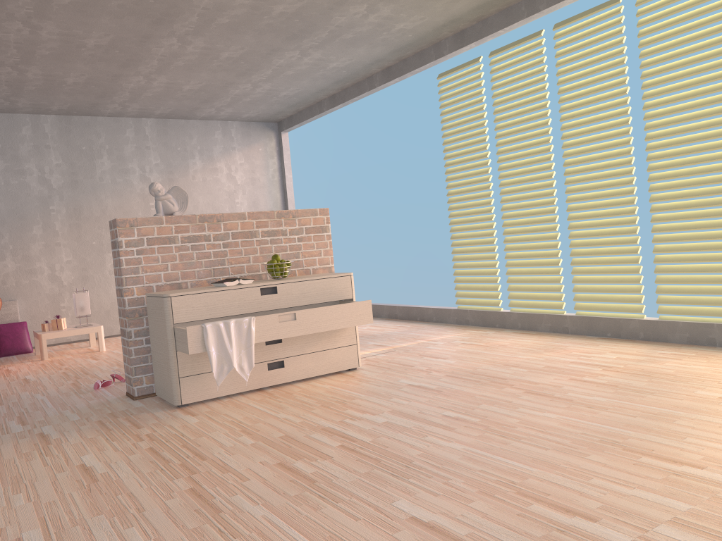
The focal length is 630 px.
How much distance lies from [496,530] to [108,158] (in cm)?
655

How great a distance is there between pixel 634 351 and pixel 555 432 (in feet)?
5.28

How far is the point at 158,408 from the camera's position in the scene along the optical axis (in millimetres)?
3369

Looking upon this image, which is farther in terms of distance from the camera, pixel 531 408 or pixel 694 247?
pixel 694 247

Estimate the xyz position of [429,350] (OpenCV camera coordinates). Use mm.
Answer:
(478, 562, 4391)

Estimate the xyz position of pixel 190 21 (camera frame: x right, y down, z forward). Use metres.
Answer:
(-1.21, -1.77, 4.44)

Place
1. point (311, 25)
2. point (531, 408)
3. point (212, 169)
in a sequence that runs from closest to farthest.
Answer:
point (531, 408), point (311, 25), point (212, 169)

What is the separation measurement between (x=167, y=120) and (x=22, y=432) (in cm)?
504

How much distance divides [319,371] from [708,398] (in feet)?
6.74

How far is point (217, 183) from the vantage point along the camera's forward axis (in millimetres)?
7704

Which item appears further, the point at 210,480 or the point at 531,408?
the point at 531,408

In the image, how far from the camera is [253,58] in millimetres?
5411

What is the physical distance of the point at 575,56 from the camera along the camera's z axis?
431cm

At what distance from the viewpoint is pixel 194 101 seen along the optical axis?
6667 mm

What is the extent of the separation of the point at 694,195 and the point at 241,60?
3.74 meters

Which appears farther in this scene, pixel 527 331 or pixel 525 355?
pixel 527 331

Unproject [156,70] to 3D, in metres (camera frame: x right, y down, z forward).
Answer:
(-1.79, -1.76, 5.49)

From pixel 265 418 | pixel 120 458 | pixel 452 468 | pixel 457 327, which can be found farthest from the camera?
pixel 457 327

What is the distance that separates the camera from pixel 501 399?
115 inches

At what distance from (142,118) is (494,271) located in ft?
14.9

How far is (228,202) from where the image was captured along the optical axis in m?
7.78

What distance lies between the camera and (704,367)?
3.19 m

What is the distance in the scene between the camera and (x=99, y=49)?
15.9ft
